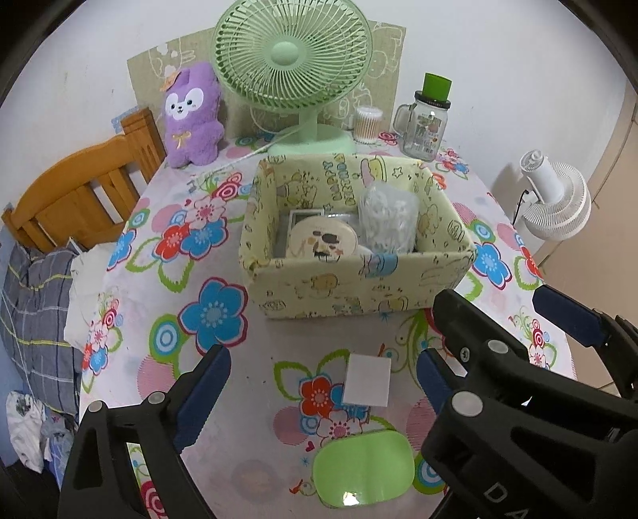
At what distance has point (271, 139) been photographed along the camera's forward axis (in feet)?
1.519

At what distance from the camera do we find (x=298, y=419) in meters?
0.198

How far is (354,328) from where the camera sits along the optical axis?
0.813 feet

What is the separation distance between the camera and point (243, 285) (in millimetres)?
273

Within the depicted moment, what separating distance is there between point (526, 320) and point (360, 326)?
24.5 cm

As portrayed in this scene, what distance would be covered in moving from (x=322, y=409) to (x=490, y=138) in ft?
2.618

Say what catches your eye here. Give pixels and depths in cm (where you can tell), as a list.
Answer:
- plush toy (191,116): 33.6 cm
- white cube (368,385): 19.5 cm
- table (247,383): 21.4 cm
- glass jar (425,124)
- green case (363,475): 16.3 cm
- round patterned disc (322,242): 25.6 cm

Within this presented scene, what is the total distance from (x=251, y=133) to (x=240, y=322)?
0.454 metres

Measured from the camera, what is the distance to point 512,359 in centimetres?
4.9

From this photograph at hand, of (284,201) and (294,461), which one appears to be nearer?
(294,461)

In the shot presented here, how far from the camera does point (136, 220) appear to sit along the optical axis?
1.095 feet

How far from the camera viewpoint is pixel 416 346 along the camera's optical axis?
0.237m

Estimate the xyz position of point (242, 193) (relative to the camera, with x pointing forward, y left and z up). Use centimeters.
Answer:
(36.2, 12.7, 13.8)

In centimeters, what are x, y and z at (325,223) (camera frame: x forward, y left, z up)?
(27.1, -0.3, 6.2)

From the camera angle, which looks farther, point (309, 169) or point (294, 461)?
point (309, 169)

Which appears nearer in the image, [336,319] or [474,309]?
[474,309]

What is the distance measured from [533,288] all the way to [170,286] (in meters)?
0.523

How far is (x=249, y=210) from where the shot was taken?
0.199 metres
